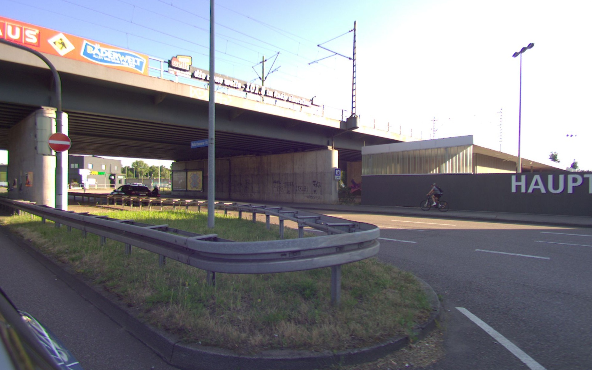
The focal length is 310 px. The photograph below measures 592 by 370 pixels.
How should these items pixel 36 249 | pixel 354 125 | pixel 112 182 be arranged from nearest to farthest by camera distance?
1. pixel 36 249
2. pixel 354 125
3. pixel 112 182

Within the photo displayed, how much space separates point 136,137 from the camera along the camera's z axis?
23.8 m

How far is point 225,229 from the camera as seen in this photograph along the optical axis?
27.1 ft

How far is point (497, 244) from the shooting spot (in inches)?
342

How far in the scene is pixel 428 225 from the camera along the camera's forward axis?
45.6ft

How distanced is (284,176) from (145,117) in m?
15.2

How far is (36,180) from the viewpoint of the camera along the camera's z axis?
45.9ft

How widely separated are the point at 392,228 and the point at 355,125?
1524 cm

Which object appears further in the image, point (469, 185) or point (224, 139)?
point (224, 139)

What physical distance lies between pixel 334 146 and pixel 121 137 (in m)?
18.3

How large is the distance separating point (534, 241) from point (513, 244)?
4.17 ft

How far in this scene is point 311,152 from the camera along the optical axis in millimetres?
28398

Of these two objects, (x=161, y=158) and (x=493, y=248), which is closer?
(x=493, y=248)

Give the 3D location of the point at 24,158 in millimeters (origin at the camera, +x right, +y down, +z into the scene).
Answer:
(-13507, -1260, 15578)

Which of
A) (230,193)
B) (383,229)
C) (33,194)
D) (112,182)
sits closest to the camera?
(383,229)

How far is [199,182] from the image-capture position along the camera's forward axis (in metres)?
40.0

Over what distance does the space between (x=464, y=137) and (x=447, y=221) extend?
799cm

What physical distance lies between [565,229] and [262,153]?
27170 millimetres

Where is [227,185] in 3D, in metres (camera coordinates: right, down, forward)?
(-7.57, 0.14, 36.24)

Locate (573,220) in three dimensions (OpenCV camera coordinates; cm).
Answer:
(1375, 175, 1502)

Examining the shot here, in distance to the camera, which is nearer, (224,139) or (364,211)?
(364,211)

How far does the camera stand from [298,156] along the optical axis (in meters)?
29.3

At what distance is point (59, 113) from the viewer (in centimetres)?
1434
